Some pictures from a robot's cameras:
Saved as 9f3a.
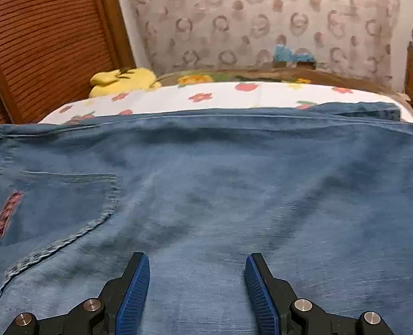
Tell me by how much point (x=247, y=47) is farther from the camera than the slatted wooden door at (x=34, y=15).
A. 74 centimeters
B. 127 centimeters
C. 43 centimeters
B.

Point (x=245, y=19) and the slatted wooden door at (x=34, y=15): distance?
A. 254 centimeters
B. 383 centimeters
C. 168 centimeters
C.

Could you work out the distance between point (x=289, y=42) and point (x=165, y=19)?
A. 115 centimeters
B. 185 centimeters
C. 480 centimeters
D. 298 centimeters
A.

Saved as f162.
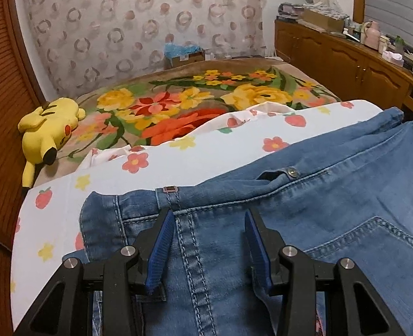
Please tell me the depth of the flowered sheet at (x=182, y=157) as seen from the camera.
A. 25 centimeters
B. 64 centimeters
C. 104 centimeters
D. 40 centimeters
A.

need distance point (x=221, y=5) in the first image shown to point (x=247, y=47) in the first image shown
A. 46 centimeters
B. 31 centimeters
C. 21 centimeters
A.

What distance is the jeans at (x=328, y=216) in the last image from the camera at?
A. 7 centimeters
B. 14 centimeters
B.

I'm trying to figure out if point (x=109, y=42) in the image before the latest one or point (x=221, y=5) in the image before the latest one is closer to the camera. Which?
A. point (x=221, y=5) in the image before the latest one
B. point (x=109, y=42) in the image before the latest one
B.

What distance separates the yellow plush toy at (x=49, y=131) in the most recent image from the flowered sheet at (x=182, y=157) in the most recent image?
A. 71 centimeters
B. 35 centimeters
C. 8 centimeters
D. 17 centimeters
A.

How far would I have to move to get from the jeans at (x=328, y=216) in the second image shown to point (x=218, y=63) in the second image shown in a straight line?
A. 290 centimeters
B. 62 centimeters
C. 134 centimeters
C.

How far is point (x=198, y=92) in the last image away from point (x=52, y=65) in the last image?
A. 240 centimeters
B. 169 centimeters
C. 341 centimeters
B.

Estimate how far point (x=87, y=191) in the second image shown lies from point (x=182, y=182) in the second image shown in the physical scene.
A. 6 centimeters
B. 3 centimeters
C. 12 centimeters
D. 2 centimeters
C.

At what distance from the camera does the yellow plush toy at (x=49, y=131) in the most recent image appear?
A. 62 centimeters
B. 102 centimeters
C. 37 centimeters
A.

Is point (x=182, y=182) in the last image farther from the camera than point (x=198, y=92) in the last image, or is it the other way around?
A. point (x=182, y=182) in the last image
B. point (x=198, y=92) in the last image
B.

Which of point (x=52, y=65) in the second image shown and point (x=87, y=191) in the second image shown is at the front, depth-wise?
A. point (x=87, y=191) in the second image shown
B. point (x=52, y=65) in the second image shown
A.

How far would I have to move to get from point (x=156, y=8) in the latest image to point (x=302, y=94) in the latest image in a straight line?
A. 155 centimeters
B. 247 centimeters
A.

